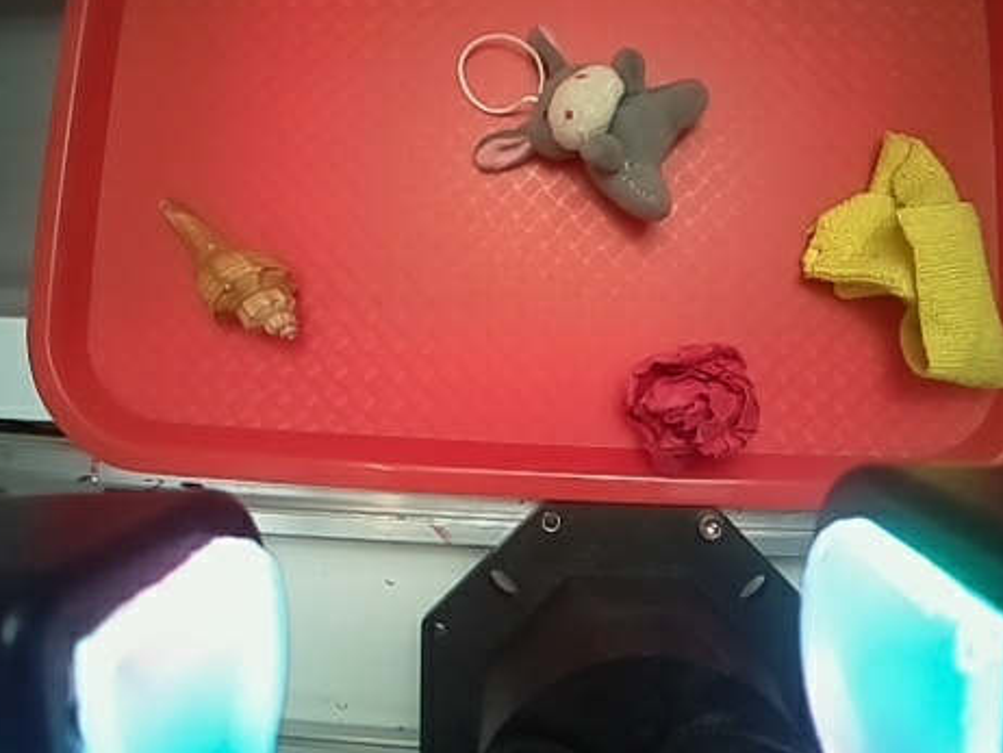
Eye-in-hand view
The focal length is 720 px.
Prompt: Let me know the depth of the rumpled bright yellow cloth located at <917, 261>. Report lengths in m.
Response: The depth is 0.250 meters.

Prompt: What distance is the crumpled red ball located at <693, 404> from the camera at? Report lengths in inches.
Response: Approximately 10.0 inches.

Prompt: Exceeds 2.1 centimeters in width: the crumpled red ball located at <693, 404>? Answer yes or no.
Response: yes

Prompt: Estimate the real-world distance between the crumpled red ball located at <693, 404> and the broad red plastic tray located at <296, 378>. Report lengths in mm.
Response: My estimate is 155 millimeters.

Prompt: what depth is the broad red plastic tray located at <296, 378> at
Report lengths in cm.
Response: Maybe 28.6 centimeters.

